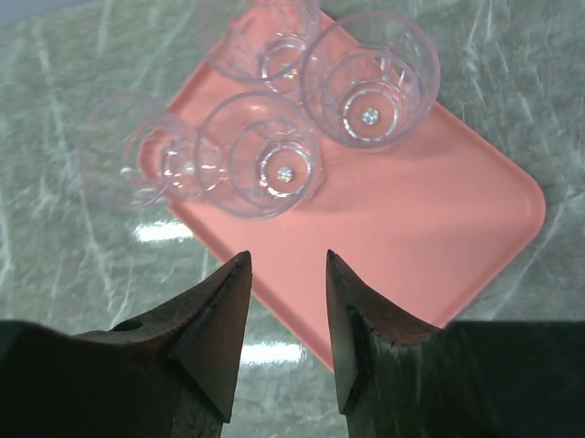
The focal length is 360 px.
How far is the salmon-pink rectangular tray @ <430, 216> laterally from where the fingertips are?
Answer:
Close to 111 mm right.
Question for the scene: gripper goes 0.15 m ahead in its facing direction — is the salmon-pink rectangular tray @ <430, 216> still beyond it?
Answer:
no
